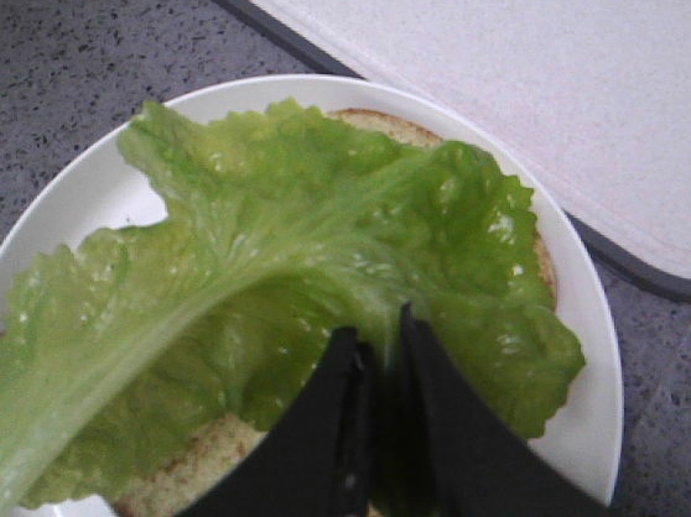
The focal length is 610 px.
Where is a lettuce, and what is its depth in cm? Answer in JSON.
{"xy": [308, 223], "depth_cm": 13.6}
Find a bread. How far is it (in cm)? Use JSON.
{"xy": [225, 439], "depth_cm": 15.9}
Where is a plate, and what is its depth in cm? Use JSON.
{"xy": [97, 192], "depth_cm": 20.2}
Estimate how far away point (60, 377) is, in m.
0.124
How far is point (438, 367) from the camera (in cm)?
9.4
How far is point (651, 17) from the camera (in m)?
0.246
